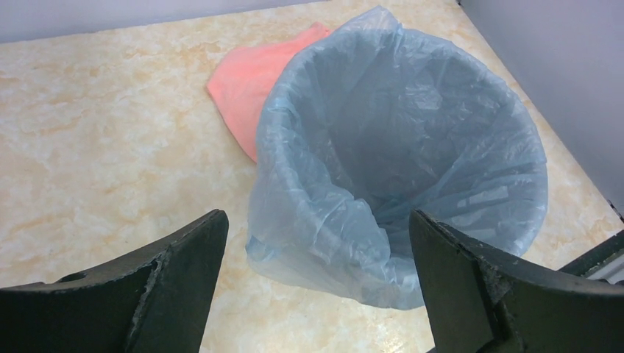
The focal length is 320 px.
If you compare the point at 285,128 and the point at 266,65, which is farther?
the point at 266,65

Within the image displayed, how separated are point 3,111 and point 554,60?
3.479ft

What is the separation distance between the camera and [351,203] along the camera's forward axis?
0.770 ft

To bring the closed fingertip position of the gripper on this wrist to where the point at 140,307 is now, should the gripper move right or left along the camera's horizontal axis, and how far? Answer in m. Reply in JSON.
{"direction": "left", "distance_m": 0.044}

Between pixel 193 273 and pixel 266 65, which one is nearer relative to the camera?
pixel 193 273

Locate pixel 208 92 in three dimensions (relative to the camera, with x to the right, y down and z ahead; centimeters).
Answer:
(-19.1, -14.8, 55.8)

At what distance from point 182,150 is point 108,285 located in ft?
1.56

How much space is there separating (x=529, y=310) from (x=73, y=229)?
0.53m

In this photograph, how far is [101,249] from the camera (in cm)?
42.7

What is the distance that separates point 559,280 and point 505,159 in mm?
256

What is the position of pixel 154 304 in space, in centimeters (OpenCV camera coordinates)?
(-4.4, 3.5, 8.5)

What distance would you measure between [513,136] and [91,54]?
64.7 centimetres

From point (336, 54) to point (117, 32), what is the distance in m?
0.49

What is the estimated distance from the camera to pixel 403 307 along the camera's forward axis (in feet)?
0.74

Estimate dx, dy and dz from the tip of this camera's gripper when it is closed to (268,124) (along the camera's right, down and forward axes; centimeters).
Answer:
(-3.7, -5.9, 9.3)

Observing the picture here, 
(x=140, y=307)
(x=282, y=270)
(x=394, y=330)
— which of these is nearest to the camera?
(x=140, y=307)

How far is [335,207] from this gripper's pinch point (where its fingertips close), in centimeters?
8.0

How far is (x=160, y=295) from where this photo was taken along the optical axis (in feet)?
0.29

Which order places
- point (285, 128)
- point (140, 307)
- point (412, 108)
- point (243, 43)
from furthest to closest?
1. point (243, 43)
2. point (412, 108)
3. point (285, 128)
4. point (140, 307)

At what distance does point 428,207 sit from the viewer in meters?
0.38

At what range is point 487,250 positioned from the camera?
102 millimetres

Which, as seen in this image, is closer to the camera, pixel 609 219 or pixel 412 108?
pixel 412 108

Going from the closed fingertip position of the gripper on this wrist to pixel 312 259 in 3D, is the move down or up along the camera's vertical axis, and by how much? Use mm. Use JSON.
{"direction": "down", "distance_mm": 42}

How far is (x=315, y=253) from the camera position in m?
0.22

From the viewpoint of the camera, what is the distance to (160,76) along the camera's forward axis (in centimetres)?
55.2

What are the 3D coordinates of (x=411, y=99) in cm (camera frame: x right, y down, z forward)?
(10.8, -8.8, 36.4)

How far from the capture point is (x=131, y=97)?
0.53 m
